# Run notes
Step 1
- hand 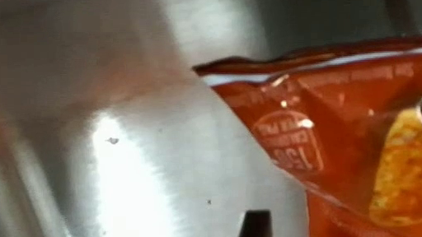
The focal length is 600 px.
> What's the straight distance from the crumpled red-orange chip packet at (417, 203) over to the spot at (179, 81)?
Roughly 9.4 cm
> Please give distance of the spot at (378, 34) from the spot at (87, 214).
Roughly 11.8 cm
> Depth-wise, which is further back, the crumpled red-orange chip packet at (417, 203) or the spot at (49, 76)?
The spot at (49, 76)
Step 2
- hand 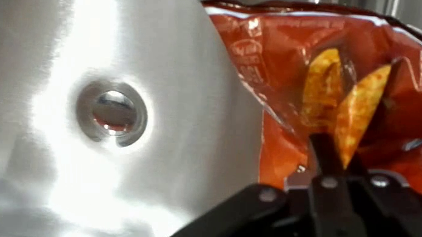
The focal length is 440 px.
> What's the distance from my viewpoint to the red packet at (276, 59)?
Roughly 15.8 cm
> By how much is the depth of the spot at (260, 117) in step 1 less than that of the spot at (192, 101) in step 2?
17.3 cm
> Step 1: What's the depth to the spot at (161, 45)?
Roughly 21.0 cm
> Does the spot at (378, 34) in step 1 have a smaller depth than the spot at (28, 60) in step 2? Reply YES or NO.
YES
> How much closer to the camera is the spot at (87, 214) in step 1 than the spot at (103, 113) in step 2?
13.5 cm
